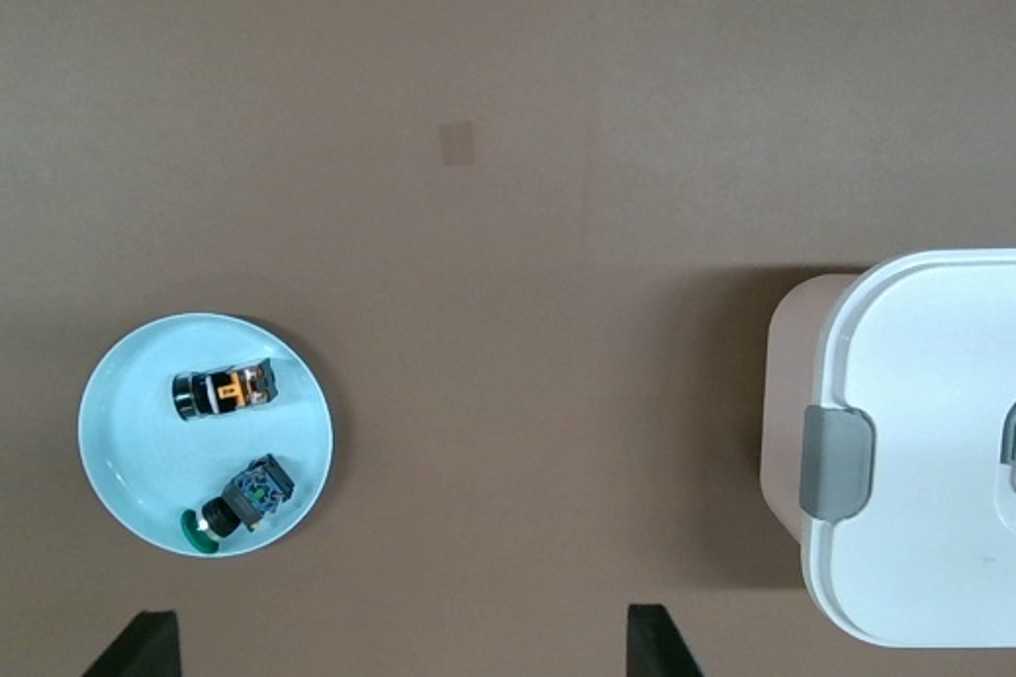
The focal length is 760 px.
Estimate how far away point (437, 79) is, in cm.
53.1
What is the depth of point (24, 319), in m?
0.55
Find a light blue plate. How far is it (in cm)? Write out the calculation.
Pixel: (157, 464)
Opposite edges: (79, 435), (331, 435)
Size in pixels = 331 - 79 = 252 px
Physical size ≈ 18.5 cm
Distance from the camera = focal length × physical size / size in pixels = 760 × 18.5 / 252 = 55.8 cm
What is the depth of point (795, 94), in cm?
53.7
